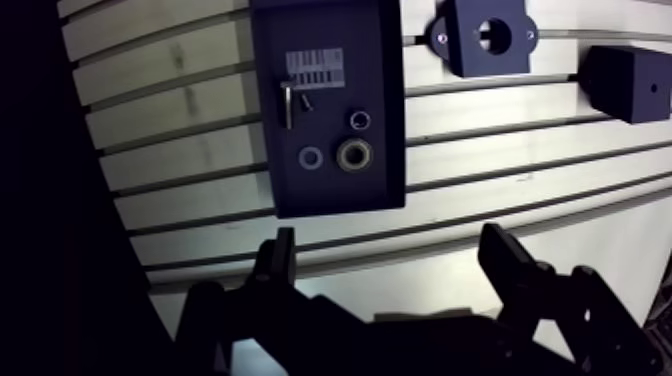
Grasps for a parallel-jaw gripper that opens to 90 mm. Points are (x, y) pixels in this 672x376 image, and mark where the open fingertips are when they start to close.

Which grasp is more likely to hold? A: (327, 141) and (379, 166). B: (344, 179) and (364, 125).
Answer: A

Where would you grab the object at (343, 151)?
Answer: [[326, 163], [382, 143]]

